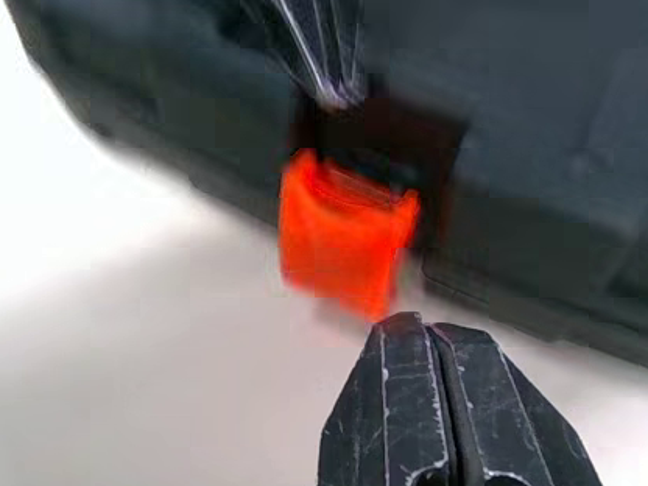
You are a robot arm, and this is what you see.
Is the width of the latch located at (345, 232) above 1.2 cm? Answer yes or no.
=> Yes
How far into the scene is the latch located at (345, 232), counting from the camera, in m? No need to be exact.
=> 0.13
